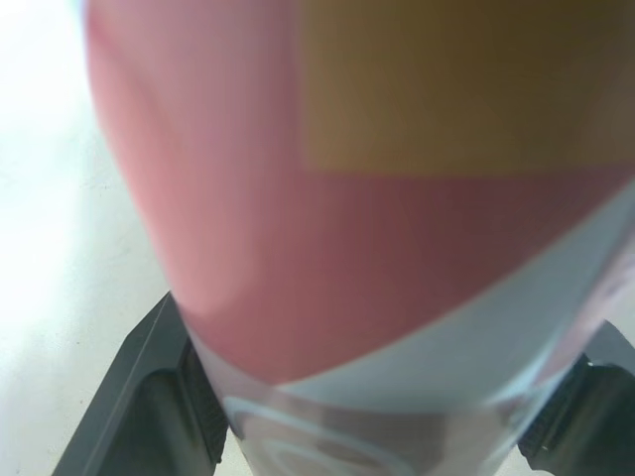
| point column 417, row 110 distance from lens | 4.4 cm |
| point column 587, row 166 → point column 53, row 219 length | 15.2 cm |
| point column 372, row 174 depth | 4.7 cm |
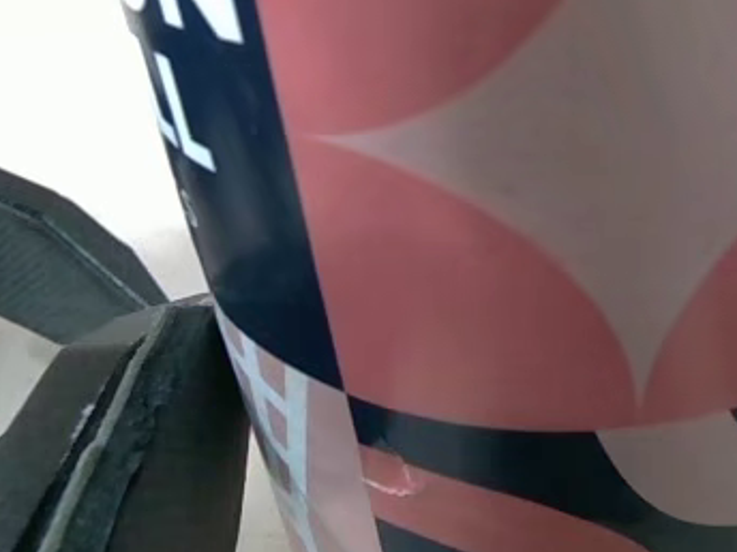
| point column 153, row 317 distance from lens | 8.1 cm |
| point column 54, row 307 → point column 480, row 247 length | 11.1 cm |
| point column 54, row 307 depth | 14.6 cm |
